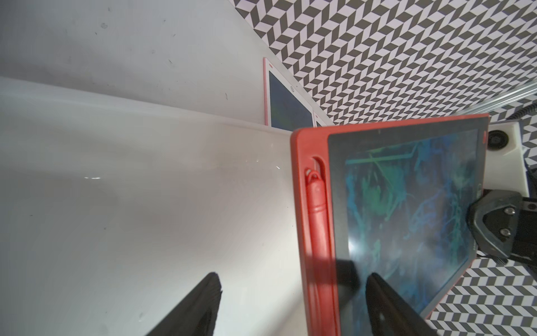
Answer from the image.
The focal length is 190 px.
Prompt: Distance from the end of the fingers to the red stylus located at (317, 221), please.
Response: I estimate 1.6 in.

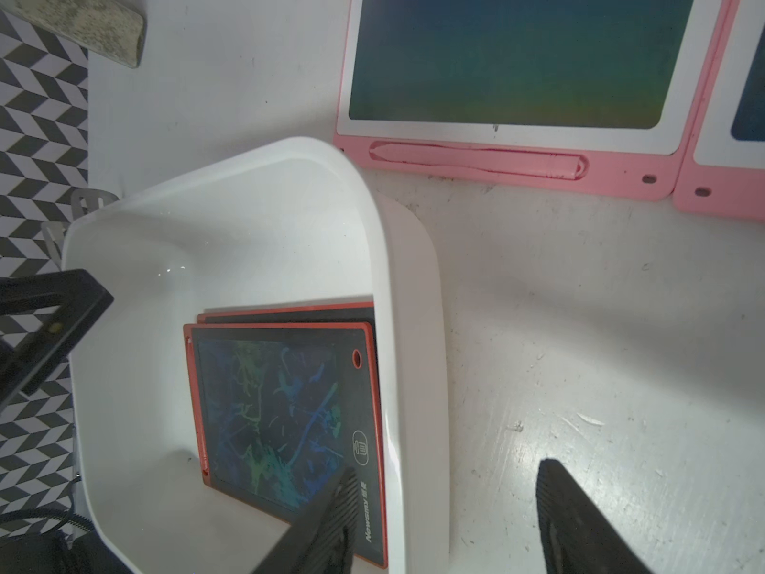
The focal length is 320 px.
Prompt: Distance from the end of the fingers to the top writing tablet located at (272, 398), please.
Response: I estimate 6.7 in.

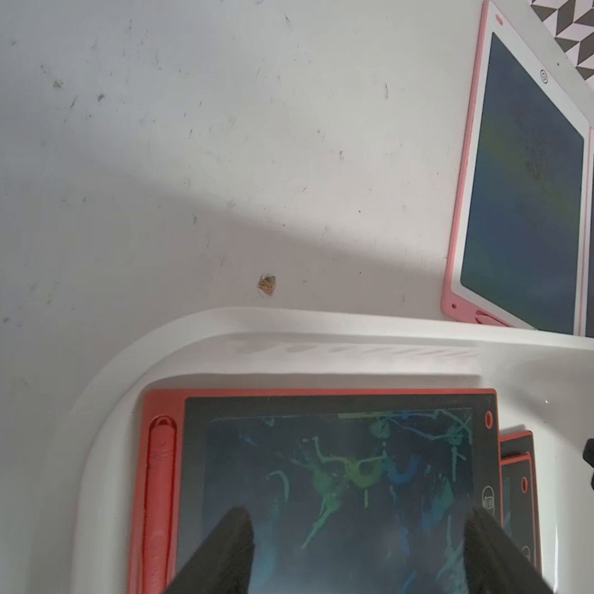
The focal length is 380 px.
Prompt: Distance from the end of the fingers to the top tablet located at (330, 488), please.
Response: I estimate 4.0 in.

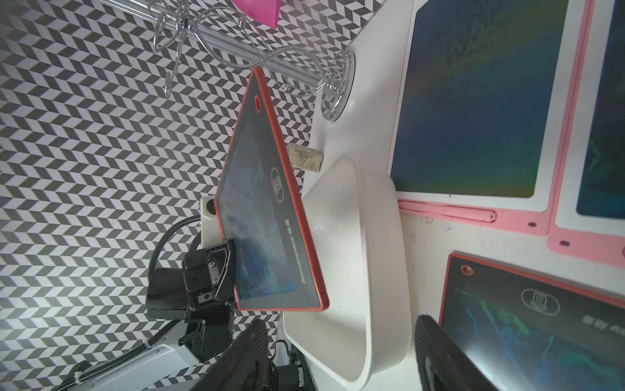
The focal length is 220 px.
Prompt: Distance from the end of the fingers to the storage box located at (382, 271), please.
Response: I estimate 5.5 in.

